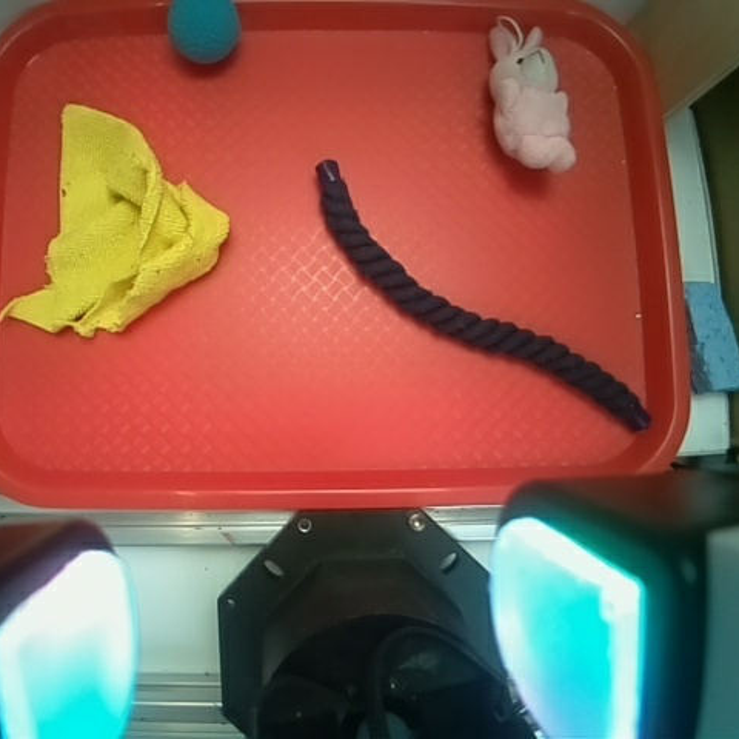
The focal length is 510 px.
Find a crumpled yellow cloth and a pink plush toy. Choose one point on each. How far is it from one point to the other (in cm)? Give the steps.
Crumpled yellow cloth: at (123, 231), depth ≈ 27.7 cm
Pink plush toy: at (535, 99), depth ≈ 26.5 cm
Gap in the image plane ≈ 23.5 cm
Depth gap = 27.7 − 26.5 = 1.2 cm
Distance = √(gap in the image plane² + depth gap²) = √(23.5² + 1.2²) = 23.5 cm
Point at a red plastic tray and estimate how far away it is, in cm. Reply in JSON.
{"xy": [310, 447], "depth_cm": 28.6}
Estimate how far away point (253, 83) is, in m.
0.296
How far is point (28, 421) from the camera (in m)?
0.286
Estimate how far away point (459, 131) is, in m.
0.296
